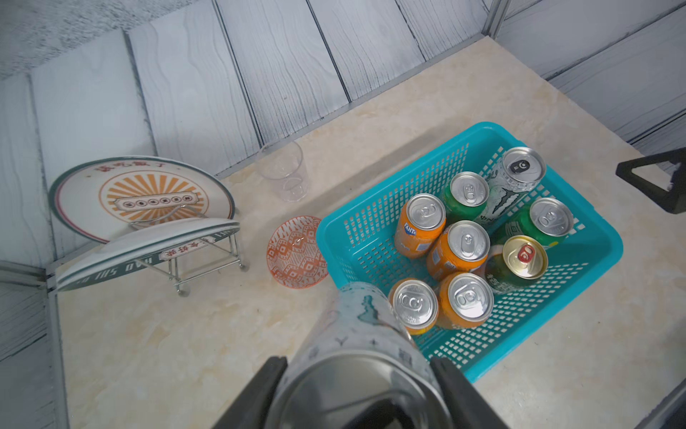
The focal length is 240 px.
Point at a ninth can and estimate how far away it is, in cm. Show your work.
Position in the image: (422, 212)
Edge pixels: (400, 216), (438, 235)
Span in pixels = √((438 - 400)² + (235 - 216)²) = 42 px
True span ≈ 5.7 cm
Depth = focal length · true span / span in pixels = 240 · 5.7 / 42 = 32.6 cm
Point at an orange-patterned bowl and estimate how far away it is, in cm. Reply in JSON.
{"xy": [296, 264], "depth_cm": 42.4}
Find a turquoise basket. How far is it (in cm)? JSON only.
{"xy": [356, 231], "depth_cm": 39.6}
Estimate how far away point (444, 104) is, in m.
0.543
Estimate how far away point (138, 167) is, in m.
0.301
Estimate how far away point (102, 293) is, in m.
0.437
